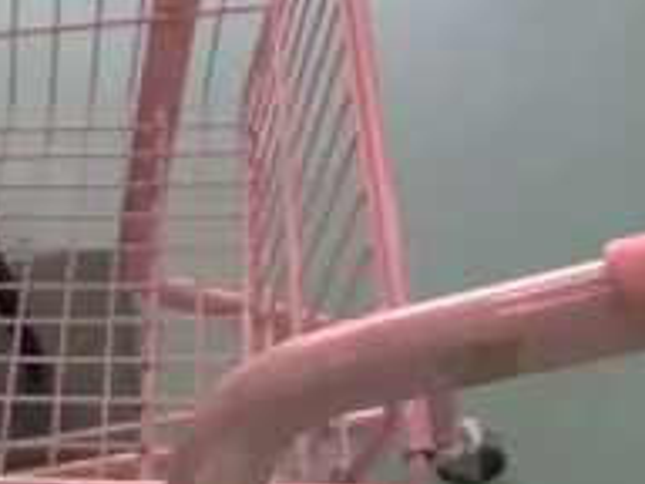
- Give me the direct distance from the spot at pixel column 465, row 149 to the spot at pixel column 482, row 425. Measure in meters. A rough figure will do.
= 0.4
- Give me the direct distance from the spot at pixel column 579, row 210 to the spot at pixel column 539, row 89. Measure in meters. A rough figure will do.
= 0.2
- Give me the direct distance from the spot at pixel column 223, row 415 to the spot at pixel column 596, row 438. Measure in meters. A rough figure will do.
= 1.0
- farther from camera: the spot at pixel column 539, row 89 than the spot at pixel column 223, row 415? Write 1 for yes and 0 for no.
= 1
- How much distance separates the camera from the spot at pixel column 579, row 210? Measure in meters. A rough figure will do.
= 1.4
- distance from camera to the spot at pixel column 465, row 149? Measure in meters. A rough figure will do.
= 1.5
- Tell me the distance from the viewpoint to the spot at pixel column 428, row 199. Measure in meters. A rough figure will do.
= 1.4
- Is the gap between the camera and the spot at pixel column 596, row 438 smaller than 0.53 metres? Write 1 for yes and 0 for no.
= 0
